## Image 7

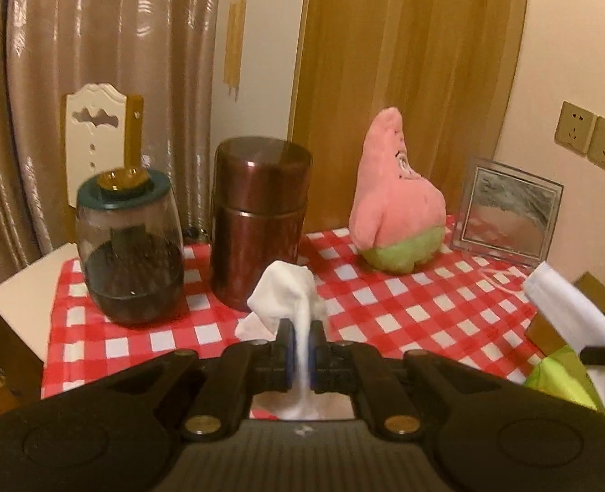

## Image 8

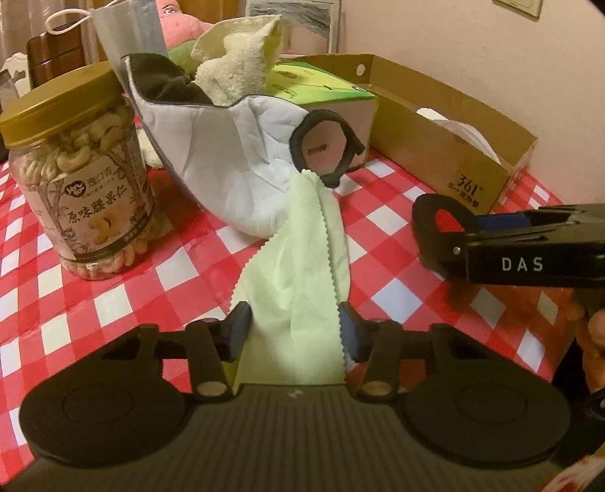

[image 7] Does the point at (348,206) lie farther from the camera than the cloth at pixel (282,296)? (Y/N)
Y
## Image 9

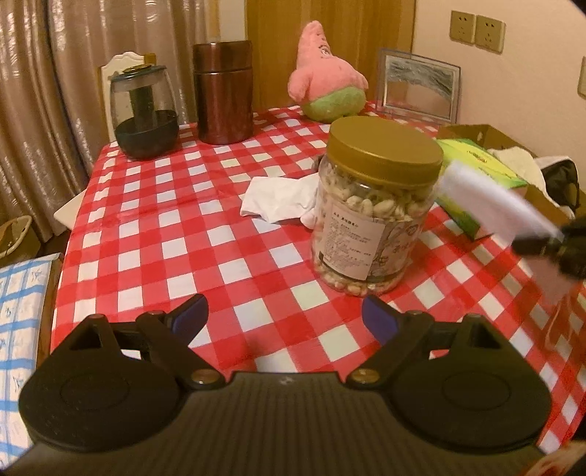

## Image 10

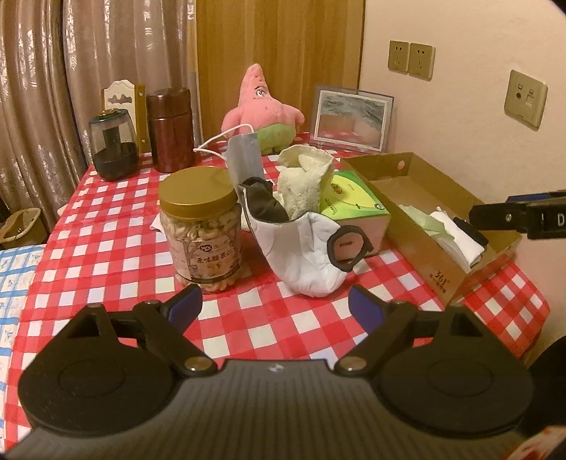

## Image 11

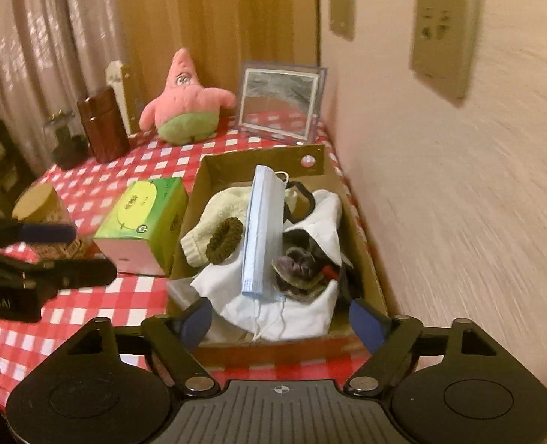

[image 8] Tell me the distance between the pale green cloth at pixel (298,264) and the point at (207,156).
I'd say 80 mm.
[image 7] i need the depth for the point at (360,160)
The depth is 528 mm.
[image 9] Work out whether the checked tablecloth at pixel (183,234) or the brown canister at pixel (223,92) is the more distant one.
That would be the brown canister.
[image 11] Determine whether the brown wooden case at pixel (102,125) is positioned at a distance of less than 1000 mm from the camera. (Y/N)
Y
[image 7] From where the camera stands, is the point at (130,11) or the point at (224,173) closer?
The closer one is the point at (224,173).
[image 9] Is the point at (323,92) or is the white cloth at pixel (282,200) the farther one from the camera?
the point at (323,92)
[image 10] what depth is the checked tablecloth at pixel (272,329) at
The checked tablecloth at pixel (272,329) sits about 295 mm away.
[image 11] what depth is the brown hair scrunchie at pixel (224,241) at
I'd estimate 311 mm.
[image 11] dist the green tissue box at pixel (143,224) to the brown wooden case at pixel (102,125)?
Roughly 467 mm.
